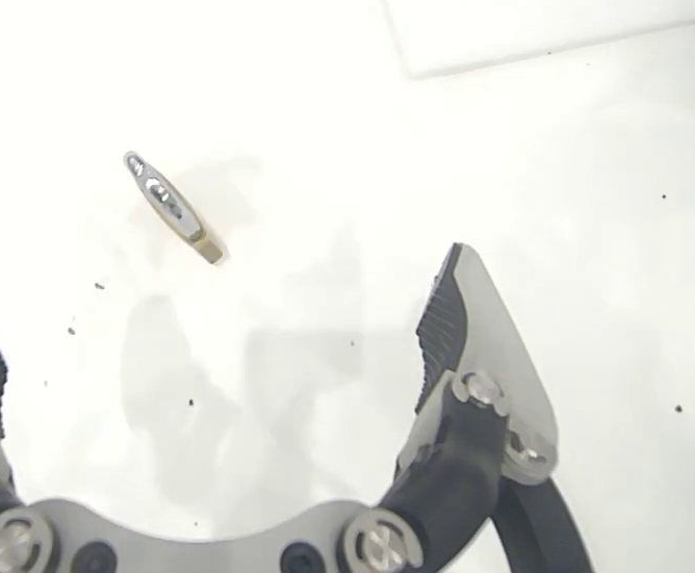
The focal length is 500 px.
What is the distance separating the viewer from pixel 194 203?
8.40 inches

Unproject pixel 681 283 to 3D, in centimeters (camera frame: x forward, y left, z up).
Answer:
(22.7, -12.7, 0.2)

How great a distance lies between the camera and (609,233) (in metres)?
0.226

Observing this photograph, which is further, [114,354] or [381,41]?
[381,41]

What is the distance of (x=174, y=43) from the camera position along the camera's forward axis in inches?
8.67

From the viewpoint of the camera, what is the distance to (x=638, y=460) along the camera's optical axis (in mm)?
219

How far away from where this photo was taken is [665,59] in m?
0.236

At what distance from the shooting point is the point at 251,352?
0.210 meters

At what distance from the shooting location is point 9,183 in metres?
0.207

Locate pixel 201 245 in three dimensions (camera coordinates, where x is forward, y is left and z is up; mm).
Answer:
(197, 58, 16)

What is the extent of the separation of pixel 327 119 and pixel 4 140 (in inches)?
6.31

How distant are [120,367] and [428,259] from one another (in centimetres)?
13.8

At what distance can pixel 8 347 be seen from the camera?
0.658 feet

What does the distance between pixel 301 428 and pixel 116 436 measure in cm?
7.8

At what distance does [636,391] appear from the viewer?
0.727ft

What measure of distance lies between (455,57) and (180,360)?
179 millimetres

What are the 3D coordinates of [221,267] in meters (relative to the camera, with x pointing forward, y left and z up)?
(0.212, 0.053, 0.007)

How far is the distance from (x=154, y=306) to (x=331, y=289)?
7.6 cm

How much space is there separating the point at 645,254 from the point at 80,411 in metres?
0.239
